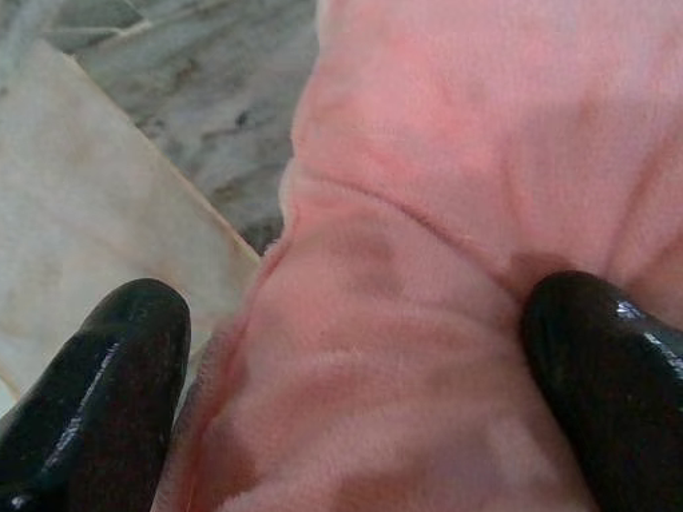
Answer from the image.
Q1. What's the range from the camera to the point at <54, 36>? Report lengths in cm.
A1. 53.4 centimetres

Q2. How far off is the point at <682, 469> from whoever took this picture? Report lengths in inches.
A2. 2.5 inches

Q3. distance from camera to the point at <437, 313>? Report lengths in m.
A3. 0.088 metres

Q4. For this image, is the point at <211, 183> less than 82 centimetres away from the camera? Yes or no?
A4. yes

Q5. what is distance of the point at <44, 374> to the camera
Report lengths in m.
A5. 0.066 metres

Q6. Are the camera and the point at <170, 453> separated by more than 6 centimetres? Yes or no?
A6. yes

